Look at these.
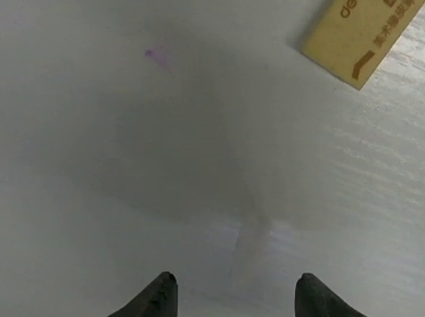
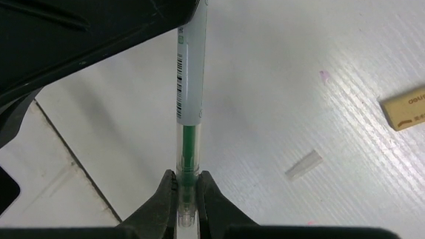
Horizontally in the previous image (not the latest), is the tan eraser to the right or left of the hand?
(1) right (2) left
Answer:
1
